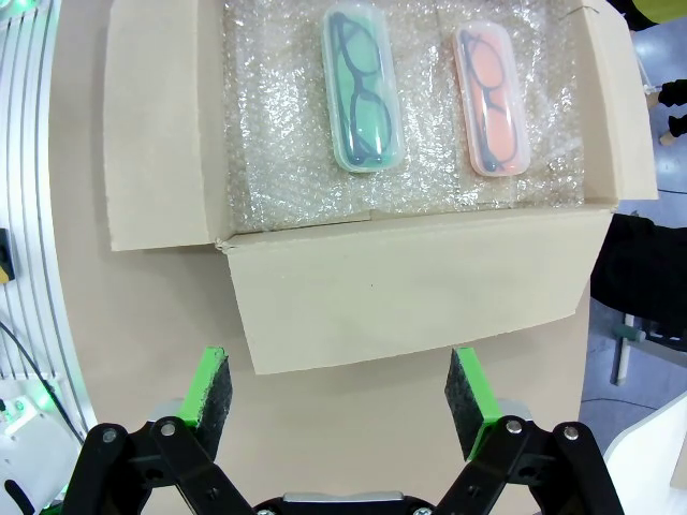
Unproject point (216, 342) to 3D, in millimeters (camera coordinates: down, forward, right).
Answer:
(73, 351, -122)

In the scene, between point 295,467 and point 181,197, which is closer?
point 181,197

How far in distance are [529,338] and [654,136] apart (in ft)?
6.480

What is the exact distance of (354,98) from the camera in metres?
0.312

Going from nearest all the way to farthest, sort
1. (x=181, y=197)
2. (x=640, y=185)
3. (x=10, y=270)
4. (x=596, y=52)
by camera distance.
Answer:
(x=181, y=197) < (x=596, y=52) < (x=640, y=185) < (x=10, y=270)

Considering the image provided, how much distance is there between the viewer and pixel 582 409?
5.067 ft

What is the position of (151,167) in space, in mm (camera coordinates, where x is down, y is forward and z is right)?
(-70, 249, -138)

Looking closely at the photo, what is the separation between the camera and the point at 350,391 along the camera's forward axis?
0.381 meters

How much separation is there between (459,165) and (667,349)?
5.664ft

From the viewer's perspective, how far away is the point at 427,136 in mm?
350

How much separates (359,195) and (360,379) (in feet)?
0.593

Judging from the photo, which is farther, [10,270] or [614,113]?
[10,270]

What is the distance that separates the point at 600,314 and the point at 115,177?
185.4 centimetres

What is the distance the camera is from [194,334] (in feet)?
1.139

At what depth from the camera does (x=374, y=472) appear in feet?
1.311

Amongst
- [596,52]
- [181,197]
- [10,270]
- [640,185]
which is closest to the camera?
[181,197]

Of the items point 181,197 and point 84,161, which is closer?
point 181,197

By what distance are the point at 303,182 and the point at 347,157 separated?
45mm

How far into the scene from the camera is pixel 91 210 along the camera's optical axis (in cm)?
31.5

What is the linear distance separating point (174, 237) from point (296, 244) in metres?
0.085

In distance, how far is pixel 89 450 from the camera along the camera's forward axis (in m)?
0.075

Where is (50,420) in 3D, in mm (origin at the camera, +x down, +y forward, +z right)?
(240, 447, -457)

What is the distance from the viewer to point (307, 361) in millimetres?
318
